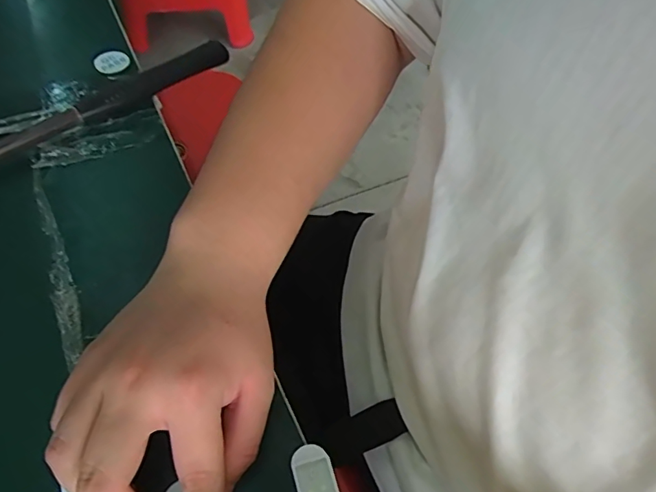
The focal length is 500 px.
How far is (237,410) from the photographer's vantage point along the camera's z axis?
0.24 m

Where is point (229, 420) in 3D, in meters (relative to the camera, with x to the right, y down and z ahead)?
(-0.048, 0.085, 0.237)

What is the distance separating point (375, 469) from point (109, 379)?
18.4 cm

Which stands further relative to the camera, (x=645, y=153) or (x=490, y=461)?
(x=490, y=461)

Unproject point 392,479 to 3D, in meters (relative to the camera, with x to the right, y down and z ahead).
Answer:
(0.040, 0.147, 0.308)

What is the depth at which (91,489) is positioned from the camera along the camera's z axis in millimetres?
193

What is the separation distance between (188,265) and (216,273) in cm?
1.6

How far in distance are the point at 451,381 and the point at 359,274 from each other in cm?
15.8

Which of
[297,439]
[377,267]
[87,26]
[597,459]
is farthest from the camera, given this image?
[87,26]

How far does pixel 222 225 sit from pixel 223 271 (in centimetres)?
2.7

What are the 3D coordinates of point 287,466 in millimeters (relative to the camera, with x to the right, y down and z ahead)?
(-21, 114, 252)

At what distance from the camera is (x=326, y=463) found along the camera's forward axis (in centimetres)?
25.1

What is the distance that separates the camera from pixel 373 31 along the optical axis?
0.33 m

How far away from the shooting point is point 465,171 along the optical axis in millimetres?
241

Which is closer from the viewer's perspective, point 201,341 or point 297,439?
point 201,341

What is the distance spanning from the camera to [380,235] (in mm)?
391

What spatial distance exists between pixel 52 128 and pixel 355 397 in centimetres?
28.5

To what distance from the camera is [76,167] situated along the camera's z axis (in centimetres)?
35.5

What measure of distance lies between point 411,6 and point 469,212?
0.481ft

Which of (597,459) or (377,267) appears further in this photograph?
(377,267)

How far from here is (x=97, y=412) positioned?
0.21 meters

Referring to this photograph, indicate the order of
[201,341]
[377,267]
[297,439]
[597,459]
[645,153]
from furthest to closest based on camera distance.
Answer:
[377,267]
[297,439]
[201,341]
[597,459]
[645,153]

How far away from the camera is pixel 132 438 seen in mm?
207
